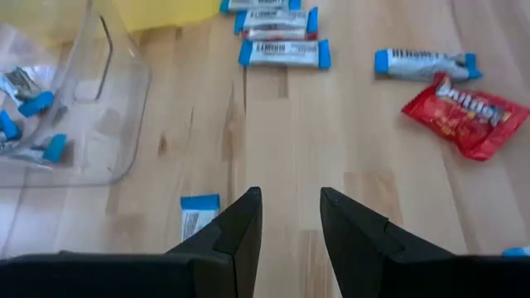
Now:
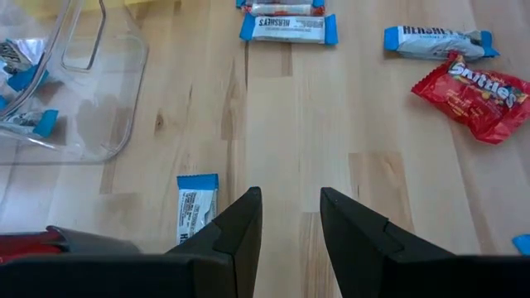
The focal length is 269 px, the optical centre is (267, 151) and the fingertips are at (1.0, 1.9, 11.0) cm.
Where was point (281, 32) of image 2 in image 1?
[277, 57]
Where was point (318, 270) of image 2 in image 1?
[317, 286]
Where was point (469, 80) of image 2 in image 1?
[455, 101]
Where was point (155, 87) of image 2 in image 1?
[158, 111]
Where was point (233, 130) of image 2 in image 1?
[233, 151]
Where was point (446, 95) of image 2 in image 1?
[434, 115]
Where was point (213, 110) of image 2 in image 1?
[213, 132]
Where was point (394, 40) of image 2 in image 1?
[384, 63]
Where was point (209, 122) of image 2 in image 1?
[209, 144]
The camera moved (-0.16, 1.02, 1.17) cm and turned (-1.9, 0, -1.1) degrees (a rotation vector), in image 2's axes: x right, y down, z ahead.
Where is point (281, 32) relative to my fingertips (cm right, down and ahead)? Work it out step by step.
Match in image 1: (277, 57)
Lens distortion: small
Without the rotation = (277, 57) rotated by (1.9, 0, 1.1) degrees = (279, 47)
Shift in y = 47 - 32 = 15 px
Pixels from centre = 47 - 151 = -104 px
Depth = (focal length · move down - pixels from centre · move ahead) / shift = (269 · 1.02 - (-104) · 1.17) / 15 = (274.38 - (-121.68)) / 15 = 396.06 / 15 = 26.4 cm
Right of the camera = (x - centre x) · depth / focal length = (281 - 267) · 26.4 / 269 = 1.4 cm
Down from the camera = (y - centre y) · depth / focal length = (32 - 151) · 26.4 / 269 = -11.7 cm
Offset = (right, down, depth) - fingertips = (1.4, -11.7, 26.4) - (1.0, 1.9, 11.0) = (0.4, -13.6, 15.4) cm
Between the fingers? no
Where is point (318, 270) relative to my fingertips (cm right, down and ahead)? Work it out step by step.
Match in image 1: (317, 286)
Lens distortion: small
Without the rotation = (317, 286) rotated by (1.9, 0, 1.1) degrees = (314, 276)
Shift in y = 276 - 270 = 6 px, too small to triangulate
Estimated depth ≈ 19.9 cm
Right of the camera = (x - centre x) · depth / focal length = (318 - 267) · 19.9 / 269 = 3.8 cm
Down from the camera = (y - centre y) · depth / focal length = (270 - 151) · 19.9 / 269 = 8.8 cm
Offset = (right, down, depth) - fingertips = (3.8, 8.8, 19.9) - (1.0, 1.9, 11.0) = (2.8, 6.9, 8.9) cm
Between the fingers? no
